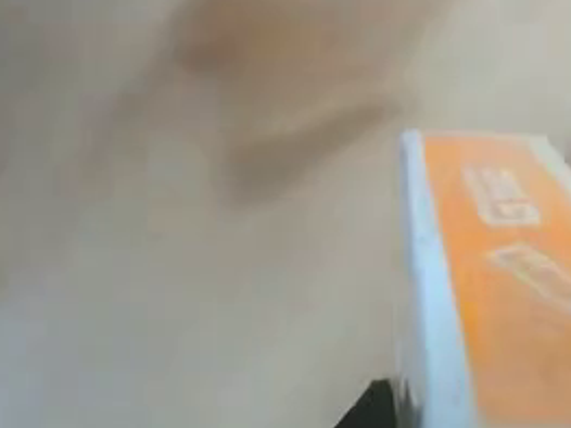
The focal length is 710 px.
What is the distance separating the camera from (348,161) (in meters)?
0.126

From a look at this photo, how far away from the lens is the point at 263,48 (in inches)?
4.65

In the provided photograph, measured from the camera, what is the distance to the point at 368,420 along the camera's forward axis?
0.086 m

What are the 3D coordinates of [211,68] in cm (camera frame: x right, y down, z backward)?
(-1.1, -2.3, -11.8)

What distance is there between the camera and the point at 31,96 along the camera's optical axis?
11.5 cm

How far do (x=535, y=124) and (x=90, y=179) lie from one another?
0.079m

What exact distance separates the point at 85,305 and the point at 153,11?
50 millimetres

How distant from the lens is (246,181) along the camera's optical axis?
124mm

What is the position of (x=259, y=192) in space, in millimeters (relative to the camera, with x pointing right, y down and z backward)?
(-4, -4, -125)

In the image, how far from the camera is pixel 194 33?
11.6 cm

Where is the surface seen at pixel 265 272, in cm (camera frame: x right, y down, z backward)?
(-0.3, 1.1, -13.0)

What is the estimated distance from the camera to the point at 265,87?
0.393ft

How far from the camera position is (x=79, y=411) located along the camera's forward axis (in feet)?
0.436

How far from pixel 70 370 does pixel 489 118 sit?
0.088 m

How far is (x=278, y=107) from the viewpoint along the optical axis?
0.121 meters

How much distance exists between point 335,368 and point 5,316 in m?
0.059

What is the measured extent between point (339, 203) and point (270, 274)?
0.060 feet
